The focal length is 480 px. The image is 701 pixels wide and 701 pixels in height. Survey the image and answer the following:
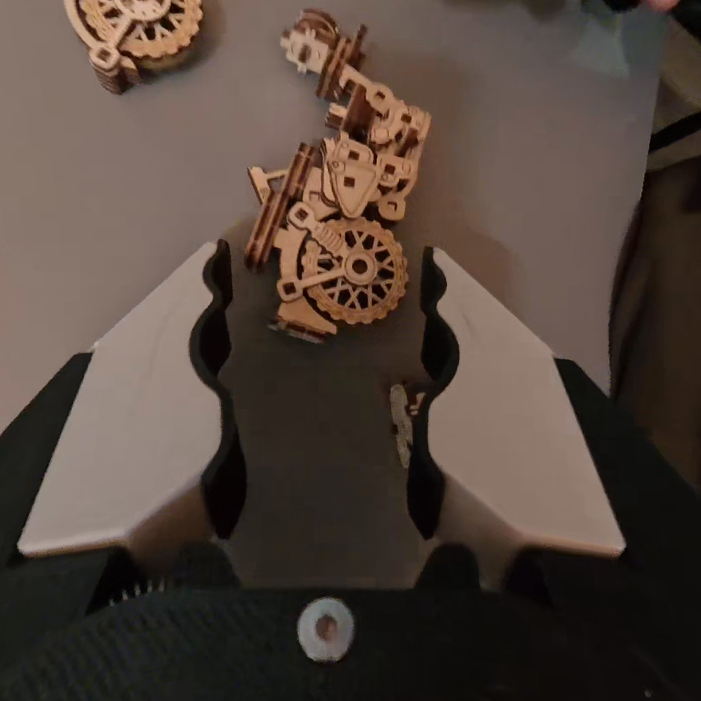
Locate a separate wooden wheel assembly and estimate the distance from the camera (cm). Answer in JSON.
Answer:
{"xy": [132, 9], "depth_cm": 12.6}

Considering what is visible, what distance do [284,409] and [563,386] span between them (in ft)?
0.29

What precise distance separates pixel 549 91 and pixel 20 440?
0.24m

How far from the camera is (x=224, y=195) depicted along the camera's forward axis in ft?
0.50

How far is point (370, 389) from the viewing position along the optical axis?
0.17 metres

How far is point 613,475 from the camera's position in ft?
0.24

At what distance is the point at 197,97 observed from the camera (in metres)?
0.15

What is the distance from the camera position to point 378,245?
5.67 inches

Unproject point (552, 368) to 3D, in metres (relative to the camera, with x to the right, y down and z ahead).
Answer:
(0.037, 0.003, 0.092)

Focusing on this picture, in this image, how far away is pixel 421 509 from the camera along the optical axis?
0.277ft

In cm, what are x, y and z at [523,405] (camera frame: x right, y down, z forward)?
(2.9, 0.9, 8.5)

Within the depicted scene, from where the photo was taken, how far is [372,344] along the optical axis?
16.9 centimetres

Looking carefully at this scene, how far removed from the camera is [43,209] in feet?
0.43
